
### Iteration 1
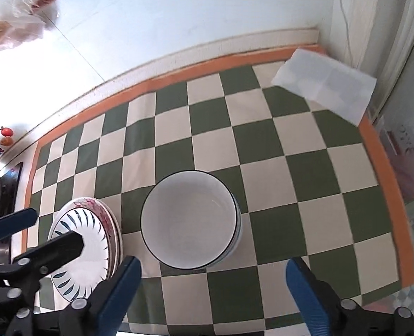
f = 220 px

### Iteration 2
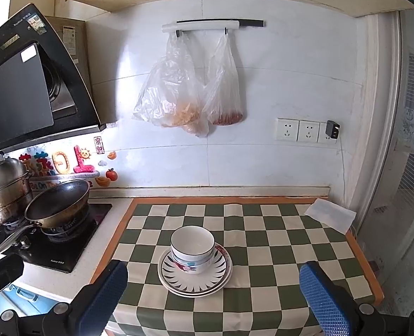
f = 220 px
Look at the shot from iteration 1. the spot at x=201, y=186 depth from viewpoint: 252 millimeters
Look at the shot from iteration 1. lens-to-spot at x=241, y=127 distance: 370 millimeters
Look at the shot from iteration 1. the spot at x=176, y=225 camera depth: 244 millimeters
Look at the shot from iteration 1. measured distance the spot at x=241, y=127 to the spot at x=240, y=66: 173 millimeters
